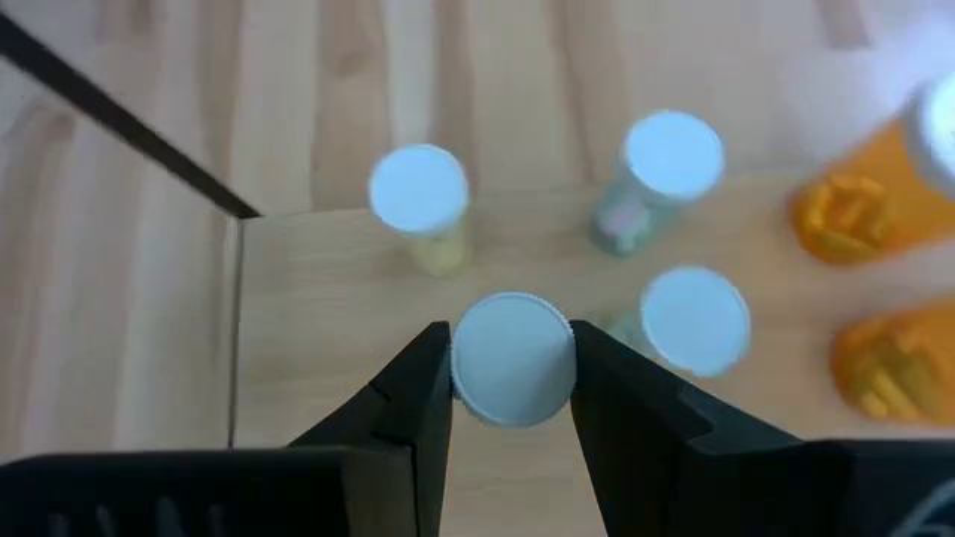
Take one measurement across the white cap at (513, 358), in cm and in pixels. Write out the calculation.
Real size ~ 2.5 cm
Endpoints: (513, 293), (513, 425)
Apparent size = 425 - 293 = 132 px
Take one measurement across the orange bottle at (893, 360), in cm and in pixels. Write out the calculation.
Real size ~ 3.5 cm
Endpoints: (893, 315), (893, 419)
Apparent size = 419 - 315 = 104 px
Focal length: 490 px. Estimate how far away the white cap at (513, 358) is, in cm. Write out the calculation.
Distance from the camera = focal length * real size / apparent size = 490 * 2.5 / 132 = 9.3 cm
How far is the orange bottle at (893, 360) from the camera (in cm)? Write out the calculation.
Distance from the camera = focal length * real size / apparent size = 490 * 3.5 / 104 = 16.5 cm
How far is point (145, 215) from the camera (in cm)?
24.8
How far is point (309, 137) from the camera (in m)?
0.257
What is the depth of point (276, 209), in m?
0.246
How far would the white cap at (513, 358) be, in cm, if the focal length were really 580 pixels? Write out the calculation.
Distance from the camera = focal length * real size / apparent size = 580 * 2.5 / 132 = 11.0 cm
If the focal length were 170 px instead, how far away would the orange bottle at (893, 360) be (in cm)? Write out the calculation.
Distance from the camera = focal length * real size / apparent size = 170 * 3.5 / 104 = 5.7 cm
